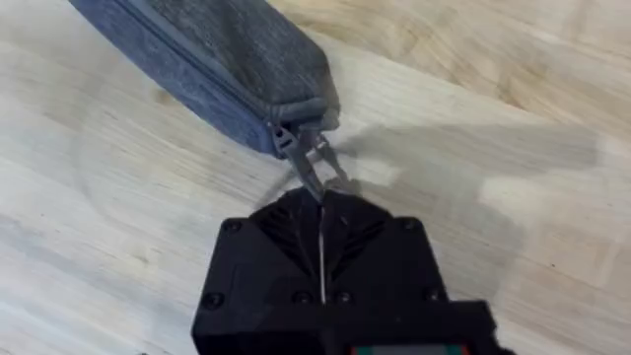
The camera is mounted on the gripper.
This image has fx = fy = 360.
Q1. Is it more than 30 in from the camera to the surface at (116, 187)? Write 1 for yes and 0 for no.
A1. 0

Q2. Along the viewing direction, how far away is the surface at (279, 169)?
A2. 26.7 cm.

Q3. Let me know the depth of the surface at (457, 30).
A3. 24.4 cm.

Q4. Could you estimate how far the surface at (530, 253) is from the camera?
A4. 24.6 cm.

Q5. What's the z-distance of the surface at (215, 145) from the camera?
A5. 27.2 cm.

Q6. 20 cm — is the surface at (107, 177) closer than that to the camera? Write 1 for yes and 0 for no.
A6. 0

